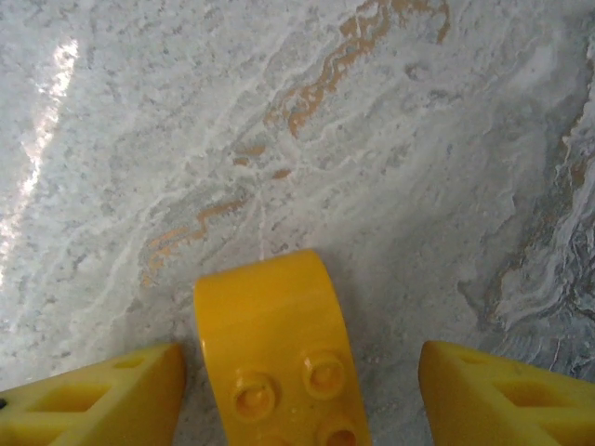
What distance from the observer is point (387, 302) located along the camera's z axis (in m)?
0.104

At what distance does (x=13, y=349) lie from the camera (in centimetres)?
8.6

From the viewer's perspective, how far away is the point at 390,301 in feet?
0.342

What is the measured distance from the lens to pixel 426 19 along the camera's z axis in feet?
0.325

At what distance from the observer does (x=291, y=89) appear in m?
0.094

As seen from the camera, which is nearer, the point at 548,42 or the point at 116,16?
the point at 116,16

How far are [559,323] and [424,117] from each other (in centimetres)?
8.1

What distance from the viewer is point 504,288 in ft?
0.364

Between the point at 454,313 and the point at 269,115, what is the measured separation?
0.079 metres

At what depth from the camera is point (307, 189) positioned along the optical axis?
0.097 meters

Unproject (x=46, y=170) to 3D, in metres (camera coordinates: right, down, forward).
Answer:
(-0.059, -0.012, 0.085)

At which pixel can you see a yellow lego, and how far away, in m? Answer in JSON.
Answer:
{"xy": [271, 325], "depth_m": 0.074}

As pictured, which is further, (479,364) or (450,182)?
(450,182)

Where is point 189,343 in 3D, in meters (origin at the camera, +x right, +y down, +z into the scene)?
(-0.029, 0.031, 0.094)

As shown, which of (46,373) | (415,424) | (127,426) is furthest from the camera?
(415,424)

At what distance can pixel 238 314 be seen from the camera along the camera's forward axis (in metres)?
0.075

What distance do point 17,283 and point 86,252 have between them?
17mm
